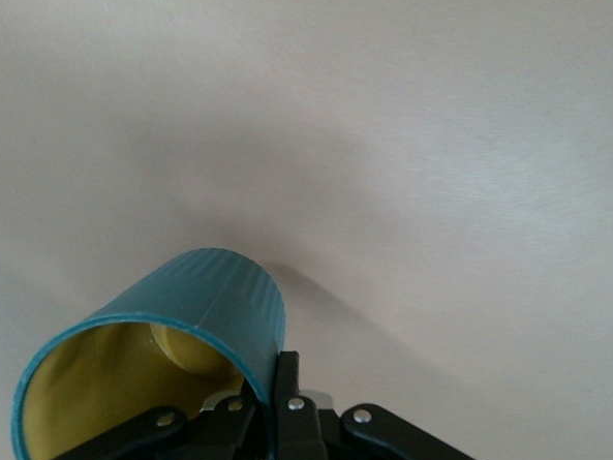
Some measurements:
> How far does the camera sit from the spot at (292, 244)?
24.0 cm
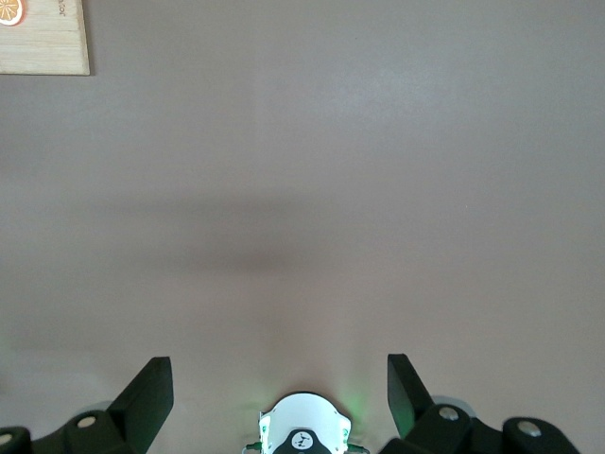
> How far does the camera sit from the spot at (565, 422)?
74.2 cm
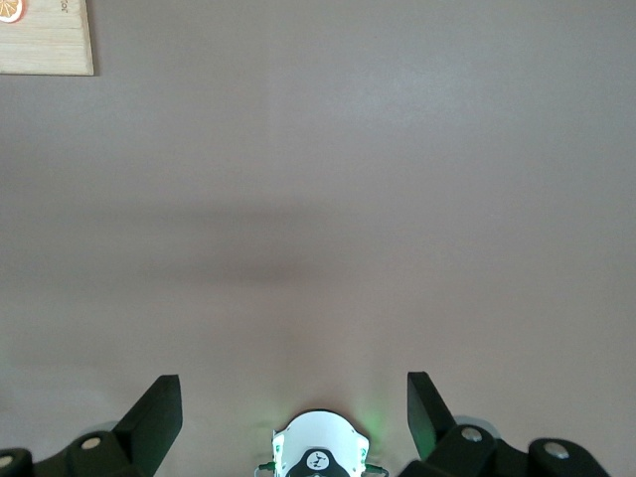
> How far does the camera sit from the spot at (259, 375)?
73.5 cm
